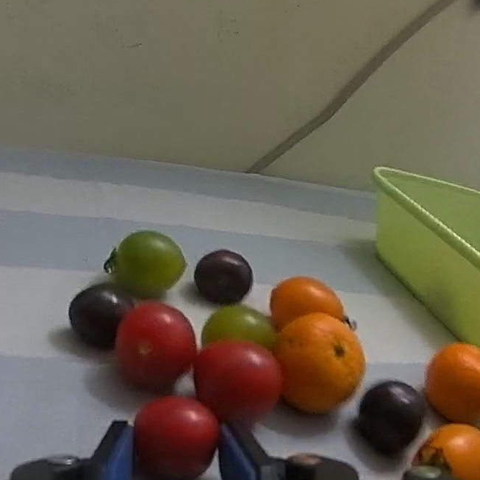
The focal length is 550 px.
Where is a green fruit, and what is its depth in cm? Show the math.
Location: (148, 262)
Edges: (123, 239), (171, 287)
Apparent span = √((171 − 123)² + (287 − 239)²) = 68 px
Physical span ≈ 2.9 cm
Distance = focal length × physical span ÷ apparent span = 550 × 2.9 ÷ 68 = 23.5 cm
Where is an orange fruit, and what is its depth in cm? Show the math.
Location: (320, 355)
Edges: (311, 313), (330, 409)
Apparent span = √((330 − 311)² + (409 − 313)²) = 98 px
Physical span ≈ 3.7 cm
Distance = focal length × physical span ÷ apparent span = 550 × 3.7 ÷ 98 = 20.8 cm
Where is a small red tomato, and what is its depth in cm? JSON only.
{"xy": [177, 431], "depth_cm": 14.4}
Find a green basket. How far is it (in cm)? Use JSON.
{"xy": [447, 239], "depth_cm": 27.1}
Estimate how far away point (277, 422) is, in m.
0.20
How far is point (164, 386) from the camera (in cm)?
18.9
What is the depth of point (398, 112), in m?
0.47
